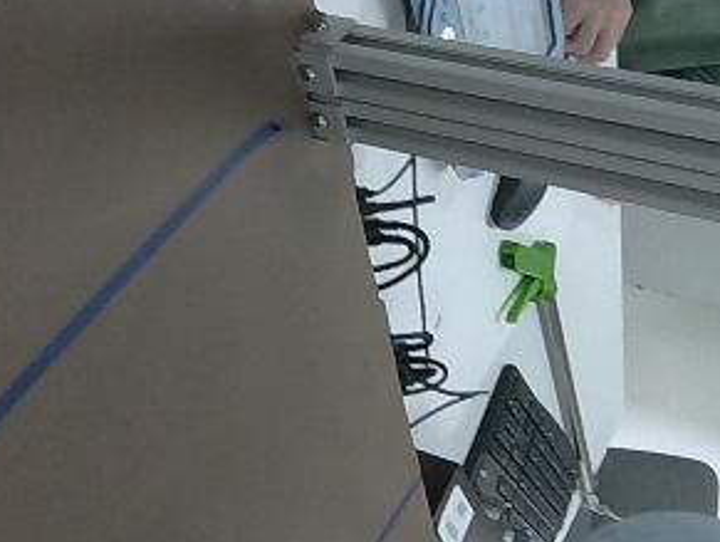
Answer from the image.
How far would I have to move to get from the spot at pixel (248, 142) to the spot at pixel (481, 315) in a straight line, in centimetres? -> 66.4 centimetres.
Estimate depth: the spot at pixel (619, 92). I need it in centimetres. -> 52.6 centimetres.
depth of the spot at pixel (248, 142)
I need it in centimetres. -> 60.2 centimetres.
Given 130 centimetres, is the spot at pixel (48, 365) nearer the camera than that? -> Yes.
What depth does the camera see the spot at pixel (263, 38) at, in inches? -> 23.2 inches.
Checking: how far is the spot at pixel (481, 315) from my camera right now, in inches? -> 48.4 inches.
